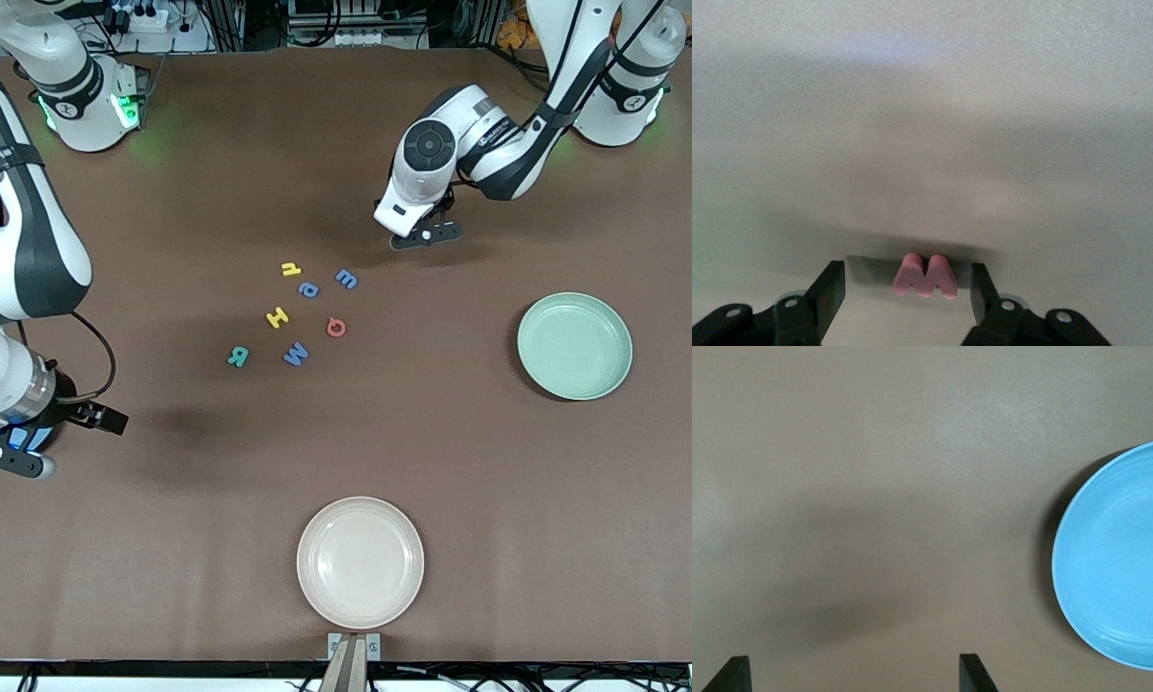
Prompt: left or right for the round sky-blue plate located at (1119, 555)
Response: right

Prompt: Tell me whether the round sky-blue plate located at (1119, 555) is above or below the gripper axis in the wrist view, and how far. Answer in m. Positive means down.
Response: -0.02

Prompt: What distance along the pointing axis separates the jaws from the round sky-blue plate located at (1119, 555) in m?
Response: 0.15

